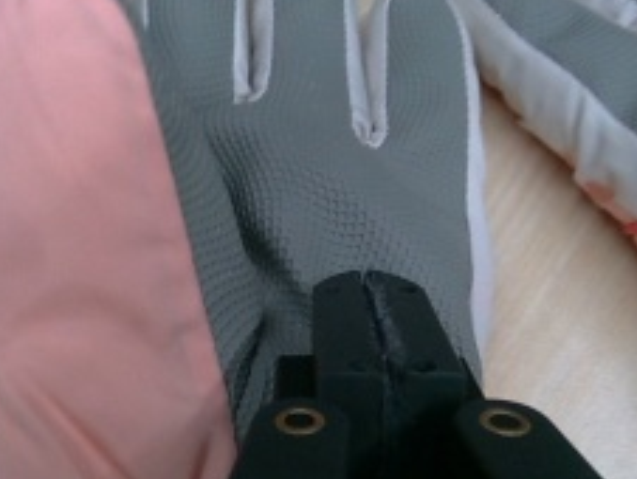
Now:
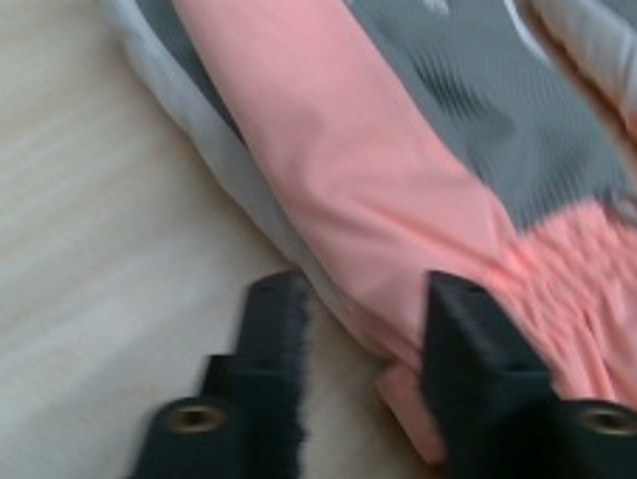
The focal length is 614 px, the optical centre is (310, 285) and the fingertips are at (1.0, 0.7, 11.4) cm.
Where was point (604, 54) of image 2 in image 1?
[548, 112]
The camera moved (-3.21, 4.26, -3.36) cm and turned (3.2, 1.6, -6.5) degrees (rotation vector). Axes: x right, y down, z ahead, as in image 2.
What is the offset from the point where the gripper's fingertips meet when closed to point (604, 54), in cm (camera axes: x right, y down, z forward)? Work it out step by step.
Match in image 1: (548, 112)
Lens distortion: small
Without the rotation = (548, 112) rotated by (-3.2, -1.6, 6.5) degrees = (541, 176)
Shift in y = 176 - 54 = 122 px
Pixels from centre = 176 - 285 = -109 px
Depth = (focal length * move down - pixels from centre * move ahead) / shift = (614 * 4.26 - (-109) * (-3.36)) / 122 = (2615.64 - 366.24) / 122 = 2249.4 / 122 = 18.4 cm
Right of the camera = (x - centre x) * depth / focal length = (604 - 310) * 18.4 / 614 = 8.8 cm
Down from the camera = (y - centre y) * depth / focal length = (54 - 285) * 18.4 / 614 = -6.9 cm
Offset = (right, down, depth) - fingertips = (8.8, -6.9, 18.4) - (1.0, 0.7, 11.4) = (7.8, -7.6, 7.0) cm
Between the fingers? no
